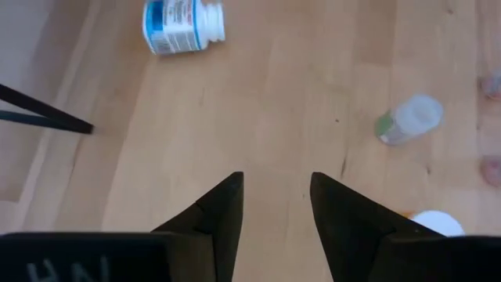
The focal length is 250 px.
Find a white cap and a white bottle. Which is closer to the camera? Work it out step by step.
White cap: at (434, 219), depth ≈ 18.3 cm
White bottle: at (183, 23), depth ≈ 27.0 cm
Comparison: 18.3 < 27.0
Closer to the camera: white cap
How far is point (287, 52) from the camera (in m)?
0.307
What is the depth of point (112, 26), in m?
0.320
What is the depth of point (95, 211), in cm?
26.5
